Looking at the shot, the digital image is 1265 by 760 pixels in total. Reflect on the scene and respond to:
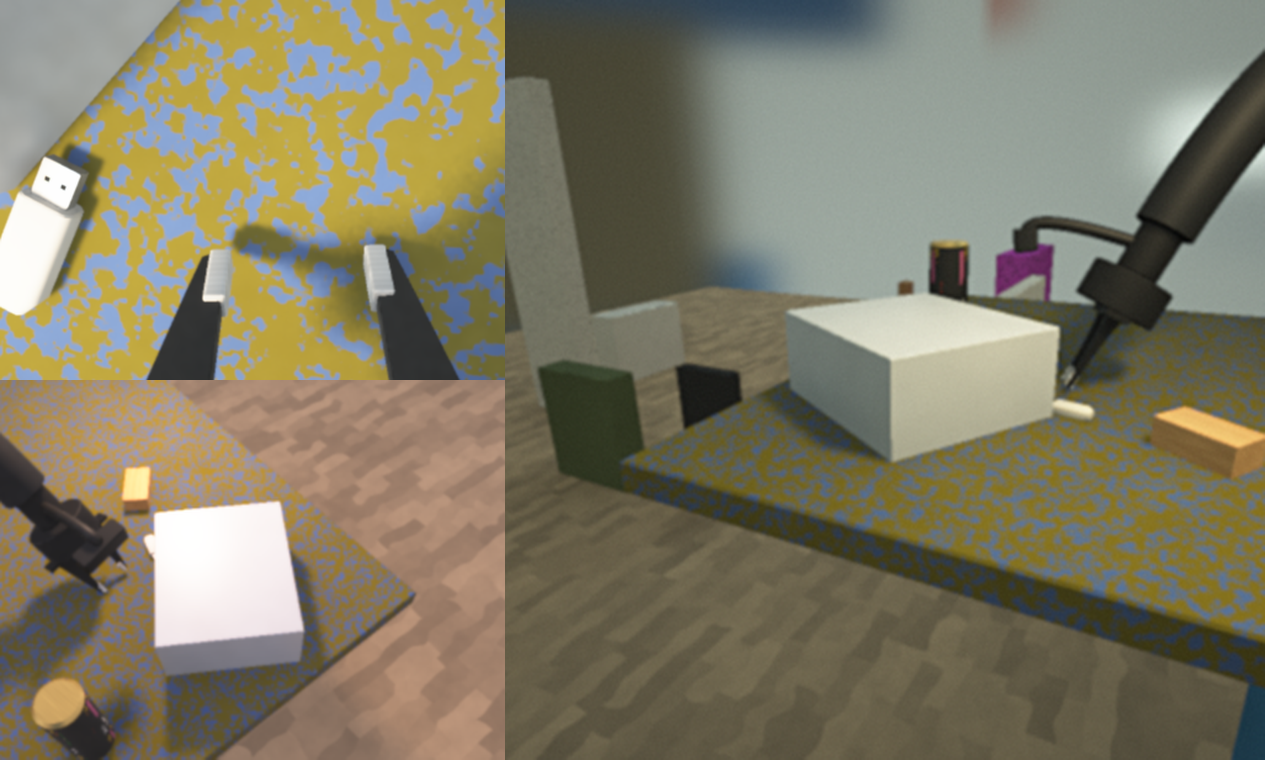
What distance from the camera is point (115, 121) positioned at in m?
0.149

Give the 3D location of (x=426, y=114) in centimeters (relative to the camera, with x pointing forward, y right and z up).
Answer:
(12.8, 4.6, 2.0)

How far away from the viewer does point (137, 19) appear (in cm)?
12.6

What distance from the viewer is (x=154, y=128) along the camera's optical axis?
146mm

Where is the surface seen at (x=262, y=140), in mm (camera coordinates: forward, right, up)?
(140, 3, 14)

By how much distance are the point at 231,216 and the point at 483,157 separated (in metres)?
0.072

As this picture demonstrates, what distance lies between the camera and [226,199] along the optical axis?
146 millimetres

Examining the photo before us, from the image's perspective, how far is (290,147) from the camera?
13.8cm

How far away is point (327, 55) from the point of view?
130 mm

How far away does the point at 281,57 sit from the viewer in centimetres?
13.3

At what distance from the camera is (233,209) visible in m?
0.146

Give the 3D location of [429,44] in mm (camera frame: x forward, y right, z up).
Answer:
(123, 46, 38)

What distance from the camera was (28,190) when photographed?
153mm
